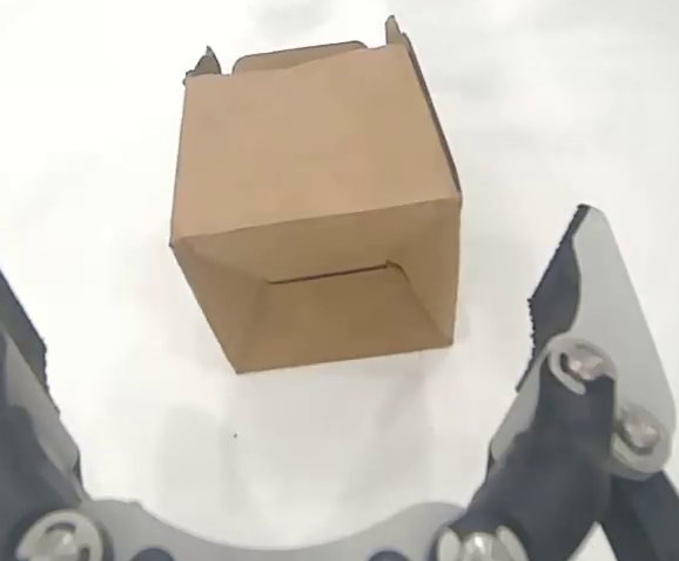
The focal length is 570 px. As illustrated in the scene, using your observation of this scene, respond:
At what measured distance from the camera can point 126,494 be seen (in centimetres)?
19.3

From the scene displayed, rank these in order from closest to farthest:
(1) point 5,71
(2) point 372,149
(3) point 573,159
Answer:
(2) point 372,149 → (3) point 573,159 → (1) point 5,71

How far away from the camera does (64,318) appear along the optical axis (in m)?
0.238

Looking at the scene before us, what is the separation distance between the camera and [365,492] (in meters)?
0.189

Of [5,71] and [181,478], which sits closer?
[181,478]

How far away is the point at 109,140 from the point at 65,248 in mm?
80

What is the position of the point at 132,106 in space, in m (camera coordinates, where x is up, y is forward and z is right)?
(0.105, 0.325, -0.127)

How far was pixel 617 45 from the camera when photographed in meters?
0.310

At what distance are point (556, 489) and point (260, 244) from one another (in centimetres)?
10.3

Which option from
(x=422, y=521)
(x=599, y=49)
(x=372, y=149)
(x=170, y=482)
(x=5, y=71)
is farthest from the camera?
(x=5, y=71)

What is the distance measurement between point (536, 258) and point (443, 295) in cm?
6.6

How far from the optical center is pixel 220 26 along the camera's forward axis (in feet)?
1.203

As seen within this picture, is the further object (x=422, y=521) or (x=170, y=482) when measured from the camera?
(x=170, y=482)

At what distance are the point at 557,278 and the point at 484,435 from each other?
0.099 metres

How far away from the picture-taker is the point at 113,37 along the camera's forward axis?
0.377 metres

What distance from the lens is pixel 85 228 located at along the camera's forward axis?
0.268 metres

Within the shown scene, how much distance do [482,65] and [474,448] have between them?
212 millimetres

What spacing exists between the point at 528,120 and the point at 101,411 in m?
0.235

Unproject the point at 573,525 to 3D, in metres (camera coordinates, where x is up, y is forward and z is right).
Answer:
(-0.028, 0.074, 0.027)

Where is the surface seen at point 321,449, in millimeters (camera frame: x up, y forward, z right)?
(-55, 198, -6)

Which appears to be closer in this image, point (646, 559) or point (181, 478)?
point (646, 559)

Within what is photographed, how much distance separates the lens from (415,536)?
0.067 m

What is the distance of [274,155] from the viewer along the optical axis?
0.553 feet
